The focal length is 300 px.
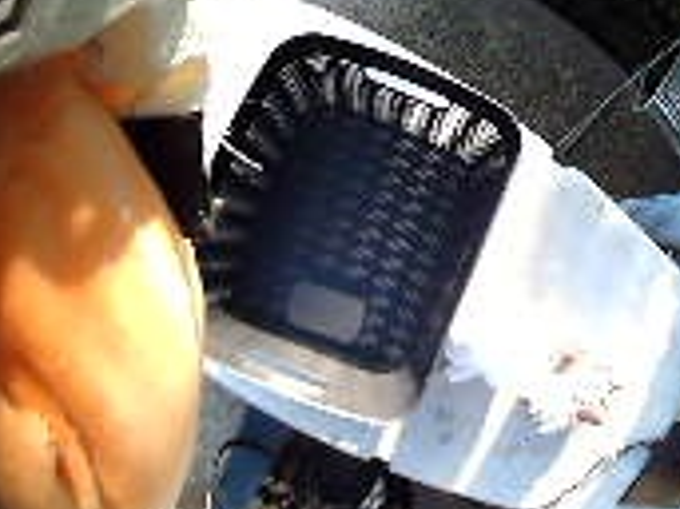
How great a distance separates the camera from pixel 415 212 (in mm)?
408

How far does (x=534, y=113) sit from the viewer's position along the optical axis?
0.85 meters

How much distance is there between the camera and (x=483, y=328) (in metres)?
0.40

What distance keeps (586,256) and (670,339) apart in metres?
0.29

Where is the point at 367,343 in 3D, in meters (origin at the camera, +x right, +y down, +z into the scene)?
(0.035, 0.126, 0.417)

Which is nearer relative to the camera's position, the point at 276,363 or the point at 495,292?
the point at 276,363

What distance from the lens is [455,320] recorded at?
267mm

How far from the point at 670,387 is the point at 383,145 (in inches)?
29.13

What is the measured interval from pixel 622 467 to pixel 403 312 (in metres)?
0.60

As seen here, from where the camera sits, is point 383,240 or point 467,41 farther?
point 467,41

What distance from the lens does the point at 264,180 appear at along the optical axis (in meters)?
0.44

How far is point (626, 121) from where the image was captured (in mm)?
767

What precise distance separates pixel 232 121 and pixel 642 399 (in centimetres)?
79.6

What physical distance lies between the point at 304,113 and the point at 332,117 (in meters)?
0.04

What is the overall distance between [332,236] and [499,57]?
0.99m

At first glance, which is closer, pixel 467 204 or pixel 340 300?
pixel 467 204

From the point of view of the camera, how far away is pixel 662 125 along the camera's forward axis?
0.38 m

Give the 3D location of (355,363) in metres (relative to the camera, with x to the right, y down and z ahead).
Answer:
(0.017, 0.150, 0.406)

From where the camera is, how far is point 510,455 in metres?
0.39

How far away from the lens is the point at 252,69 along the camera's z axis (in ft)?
1.51

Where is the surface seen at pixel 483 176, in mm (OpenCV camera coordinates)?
(174, -102, 344)
